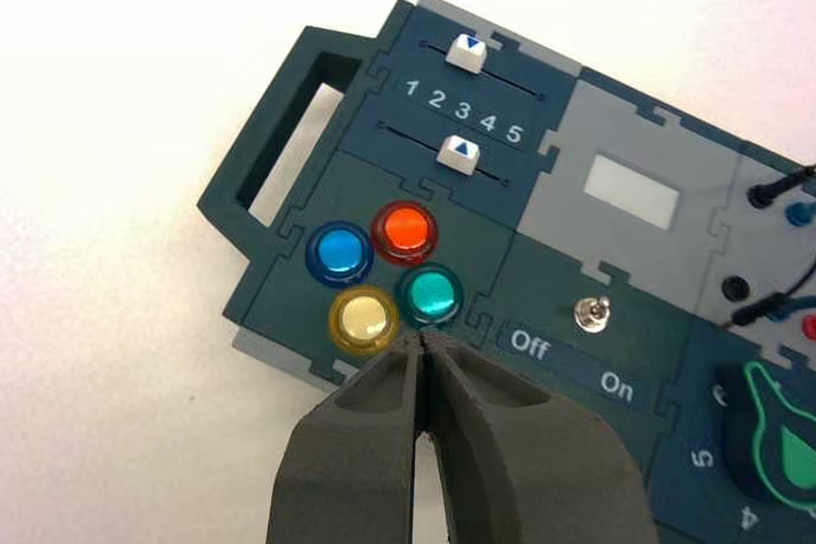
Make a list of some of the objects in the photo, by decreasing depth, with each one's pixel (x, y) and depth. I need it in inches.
- red push button: [405, 233], 9.4 in
- blue push button: [337, 254], 9.2 in
- green push button: [429, 293], 9.2 in
- yellow push button: [362, 320], 9.0 in

